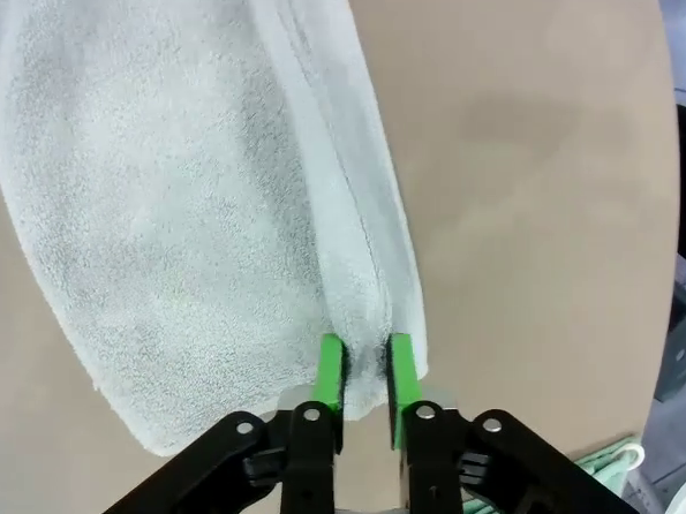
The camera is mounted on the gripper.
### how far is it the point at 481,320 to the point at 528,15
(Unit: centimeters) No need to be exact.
Roughly 14 cm.

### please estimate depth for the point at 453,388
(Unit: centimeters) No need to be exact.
Roughly 20 cm.

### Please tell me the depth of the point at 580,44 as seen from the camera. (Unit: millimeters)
Roughly 145 mm.

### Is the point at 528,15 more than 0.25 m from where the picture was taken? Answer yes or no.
No.

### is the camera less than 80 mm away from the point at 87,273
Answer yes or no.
No.

